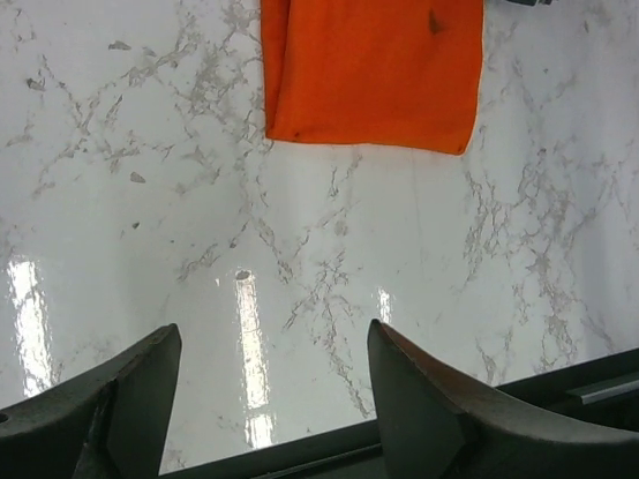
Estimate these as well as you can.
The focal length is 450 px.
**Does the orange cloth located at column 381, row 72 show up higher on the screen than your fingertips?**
Yes.

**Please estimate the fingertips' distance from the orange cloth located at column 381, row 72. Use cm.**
Roughly 30.4 cm.

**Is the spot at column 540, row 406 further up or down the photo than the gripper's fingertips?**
Down.

